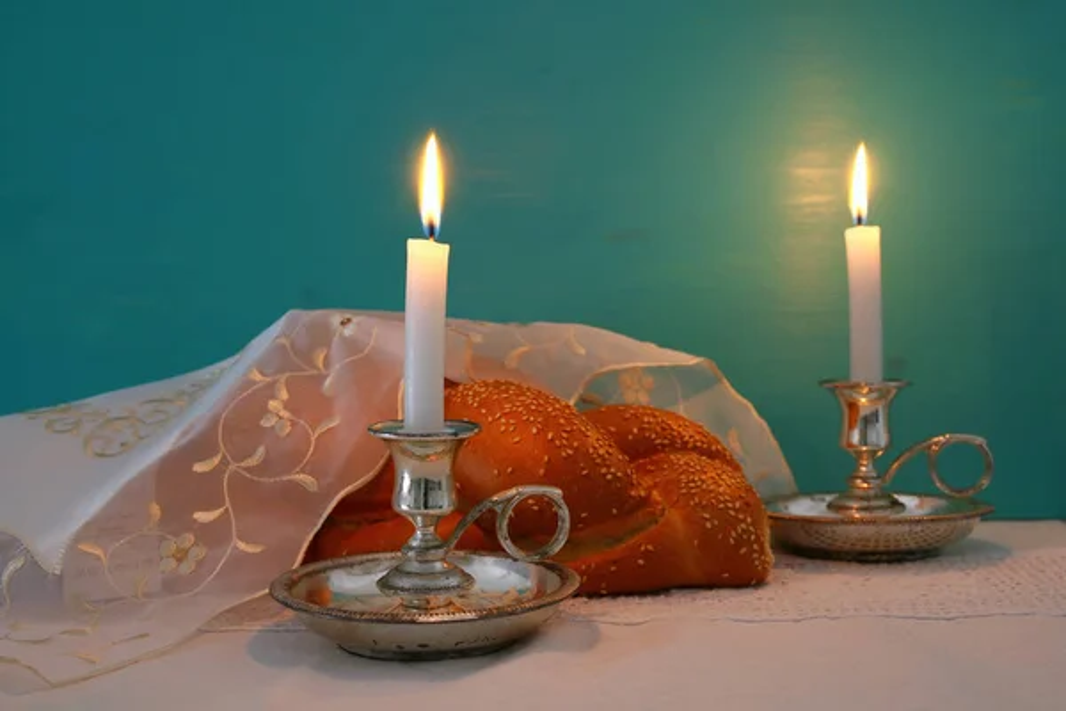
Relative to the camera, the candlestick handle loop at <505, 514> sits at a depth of 0.812 metres.
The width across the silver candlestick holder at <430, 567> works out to 0.134 metres.
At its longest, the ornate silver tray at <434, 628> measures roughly 0.134 metres.
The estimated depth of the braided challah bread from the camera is 0.901 metres.
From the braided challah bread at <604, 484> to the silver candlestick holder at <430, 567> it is 0.128 metres.
